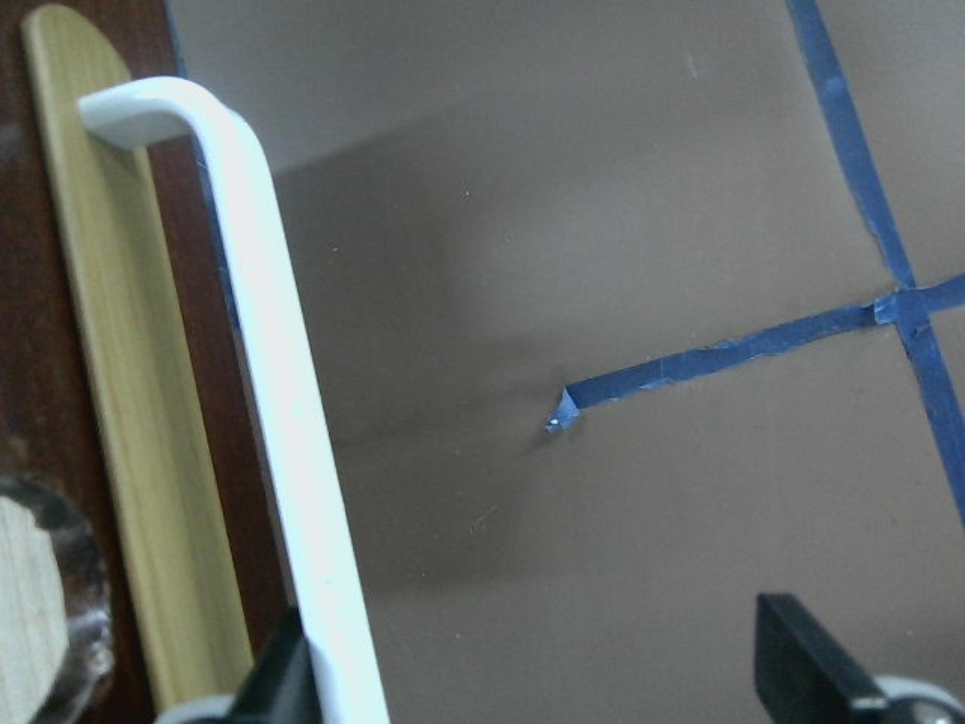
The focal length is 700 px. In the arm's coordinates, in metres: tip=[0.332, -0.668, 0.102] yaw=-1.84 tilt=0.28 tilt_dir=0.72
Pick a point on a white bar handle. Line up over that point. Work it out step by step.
White bar handle: pixel (145, 112)
Where the gripper would land: (583, 535)
Offset right in the image ≈ -0.076 m
Offset up in the image ≈ 0.113 m
Image right, in the arm's axes = (cos(yaw), sin(yaw)) = (cos(-1.84), sin(-1.84)) = (-0.266, -0.964)
Image up, in the arm's axes = (-sin(yaw), cos(yaw)) = (0.964, -0.266)
Move = offset right × image right + offset up × image up = -0.076 × (-0.266, -0.964) + 0.113 × (0.964, -0.266) = (0.129, 0.043) m
New position = tip + move = (0.332, -0.668) + (0.129, 0.043) = (0.461, -0.625) m
Distance to move = √(0.129² + 0.043²) = 0.136 m
Lined up to begin with (within 0.02 m)? 0.136 ≥ 0.02, so no
